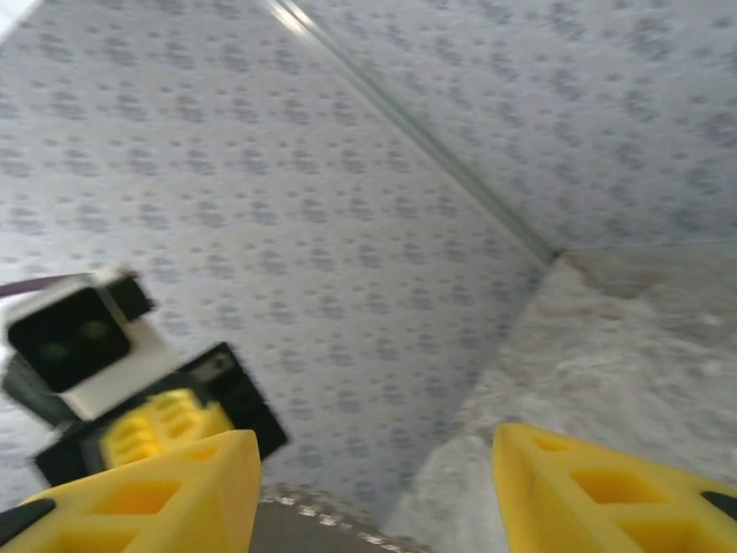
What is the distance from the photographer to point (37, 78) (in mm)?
670

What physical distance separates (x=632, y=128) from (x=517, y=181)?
263mm

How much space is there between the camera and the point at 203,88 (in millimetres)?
741

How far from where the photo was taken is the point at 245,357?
76.5cm

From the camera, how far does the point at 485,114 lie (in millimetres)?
699

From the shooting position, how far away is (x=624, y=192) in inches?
25.57

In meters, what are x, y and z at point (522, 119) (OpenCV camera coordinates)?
(0.223, -0.231, 0.657)

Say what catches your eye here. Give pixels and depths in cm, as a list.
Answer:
- patterned wall [346, 173]: 81.4 cm
- marble table [599, 347]: 64.4 cm

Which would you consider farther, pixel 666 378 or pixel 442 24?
pixel 442 24

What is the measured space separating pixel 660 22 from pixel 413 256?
51.3 centimetres

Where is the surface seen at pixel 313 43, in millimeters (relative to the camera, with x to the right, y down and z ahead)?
(-98, -409, 783)

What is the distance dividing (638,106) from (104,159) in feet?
2.46

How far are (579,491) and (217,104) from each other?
31.76 inches

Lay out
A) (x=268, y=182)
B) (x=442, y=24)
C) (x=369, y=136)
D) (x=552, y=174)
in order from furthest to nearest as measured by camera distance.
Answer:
(x=369, y=136) > (x=268, y=182) > (x=552, y=174) > (x=442, y=24)

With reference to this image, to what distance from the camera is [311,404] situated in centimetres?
79.8

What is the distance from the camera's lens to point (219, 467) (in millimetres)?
74

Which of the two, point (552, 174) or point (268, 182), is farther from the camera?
point (268, 182)

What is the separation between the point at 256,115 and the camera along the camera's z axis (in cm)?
76.7
